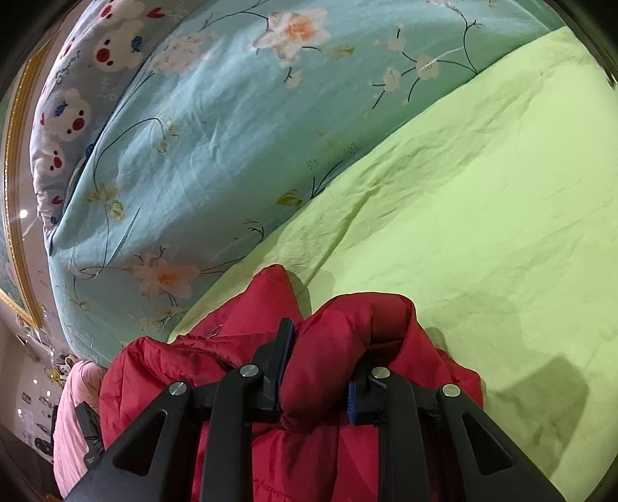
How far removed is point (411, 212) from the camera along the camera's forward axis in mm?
175

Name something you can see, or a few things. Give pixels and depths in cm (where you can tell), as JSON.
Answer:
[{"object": "sheet", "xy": [483, 193], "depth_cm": 13.3}, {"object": "blue cartoon-animal print fabric", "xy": [73, 116]}]

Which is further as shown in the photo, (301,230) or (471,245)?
(301,230)

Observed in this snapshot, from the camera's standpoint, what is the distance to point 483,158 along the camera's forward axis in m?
0.138

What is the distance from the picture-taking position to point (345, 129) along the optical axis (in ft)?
0.612

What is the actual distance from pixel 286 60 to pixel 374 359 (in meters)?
0.223

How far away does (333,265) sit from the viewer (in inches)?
8.63

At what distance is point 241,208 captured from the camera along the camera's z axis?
228mm

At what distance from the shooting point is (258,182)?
0.210 m

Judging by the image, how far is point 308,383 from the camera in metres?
0.071

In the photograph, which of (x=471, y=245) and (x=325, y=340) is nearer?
(x=325, y=340)

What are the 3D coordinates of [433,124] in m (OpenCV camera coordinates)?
(0.106, -0.122, 0.163)

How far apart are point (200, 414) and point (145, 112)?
0.846 ft

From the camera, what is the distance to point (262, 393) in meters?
0.071

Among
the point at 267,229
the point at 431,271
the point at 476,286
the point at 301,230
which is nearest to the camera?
the point at 476,286

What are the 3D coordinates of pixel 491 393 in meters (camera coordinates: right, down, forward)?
(0.100, 0.073, 0.090)

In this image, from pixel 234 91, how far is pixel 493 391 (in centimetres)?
28.6

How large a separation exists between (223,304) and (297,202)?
0.548ft
